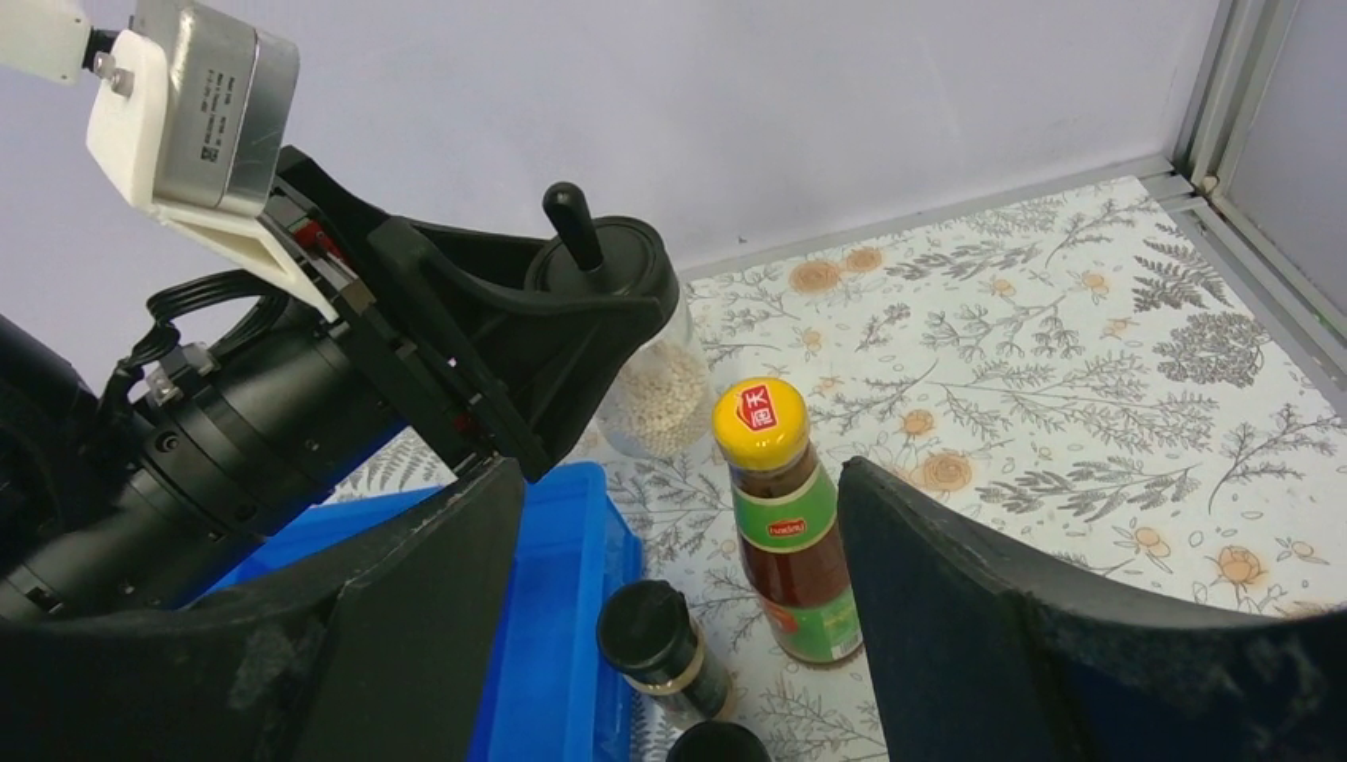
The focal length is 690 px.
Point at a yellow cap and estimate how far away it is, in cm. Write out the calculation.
Position in the image: (760, 419)
Edges: (714, 424), (807, 424)
Apparent span = 807 − 714 = 93 px
Actual span ≈ 3.2 cm
Distance = focal length × actual span / apparent span = 690 × 3.2 / 93 = 23.7 cm
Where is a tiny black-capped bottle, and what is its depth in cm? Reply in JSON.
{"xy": [652, 643], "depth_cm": 28.1}
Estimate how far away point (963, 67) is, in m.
0.495
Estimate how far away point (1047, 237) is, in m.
0.508
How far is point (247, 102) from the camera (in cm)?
15.4
